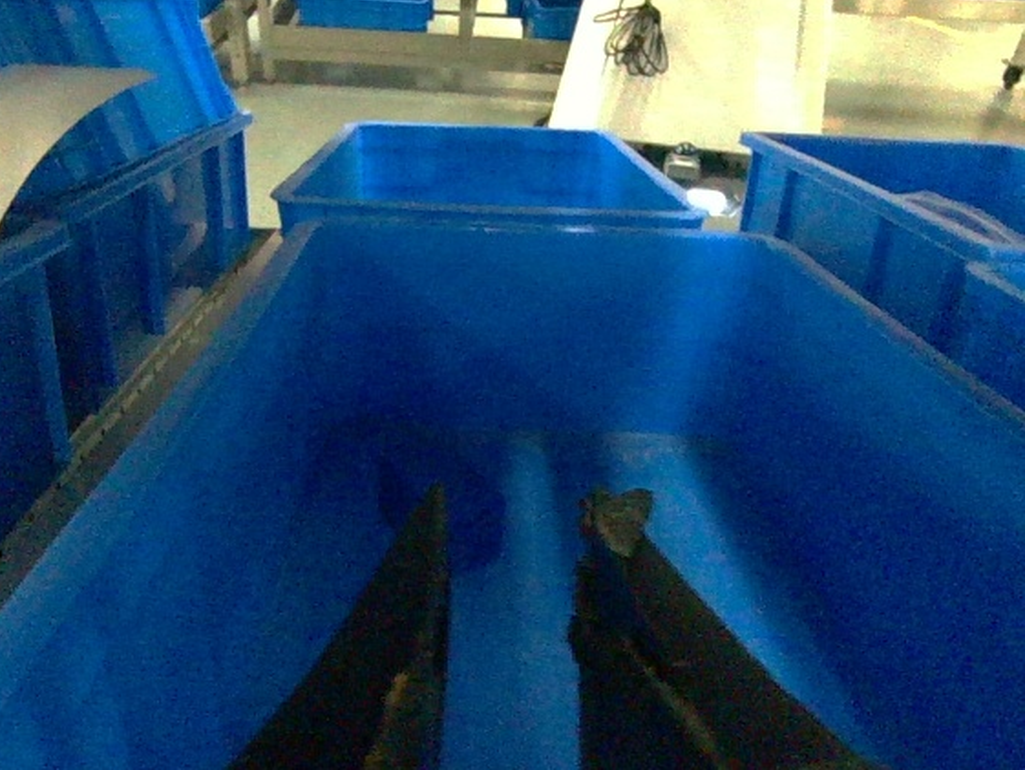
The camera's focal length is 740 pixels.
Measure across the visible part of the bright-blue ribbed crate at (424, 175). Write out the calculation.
Real span: about 33.7 cm
Edges: (291, 176), (662, 174)
Span in the image = sqrt((662 - 291)^2 + (176 - 174)^2) = 371 px
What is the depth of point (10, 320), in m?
0.428
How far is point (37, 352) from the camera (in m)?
0.460
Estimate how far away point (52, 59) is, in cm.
54.0
